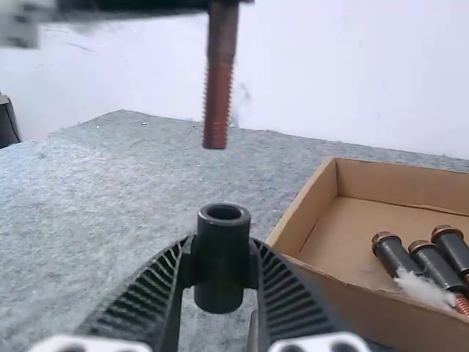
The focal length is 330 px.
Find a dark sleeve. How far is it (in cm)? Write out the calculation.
Pixel: (223, 227)
Edges: (219, 313), (220, 202)
Apparent size = √((220 − 219)² + (313 − 202)²) = 111 px
Real size ≈ 3.9 cm
Depth = focal length × real size / apparent size = 330 × 3.9 / 111 = 11.6 cm
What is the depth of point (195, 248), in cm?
11.6
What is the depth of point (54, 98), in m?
0.839
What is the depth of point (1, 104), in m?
0.975
